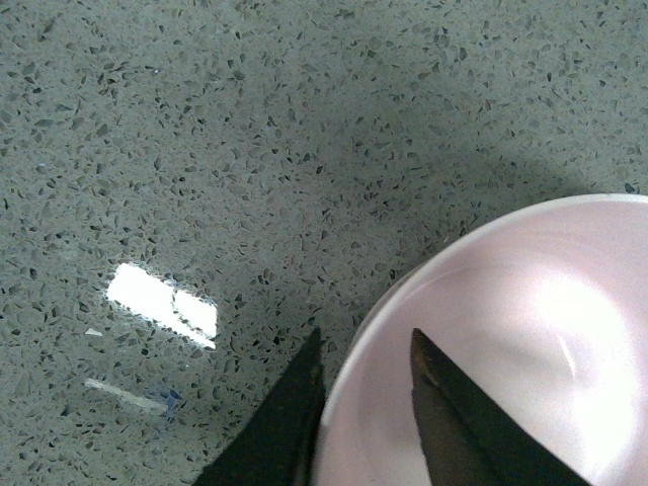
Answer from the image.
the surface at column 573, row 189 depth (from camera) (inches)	4.7
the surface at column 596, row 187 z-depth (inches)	4.7
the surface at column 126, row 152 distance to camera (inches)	4.3
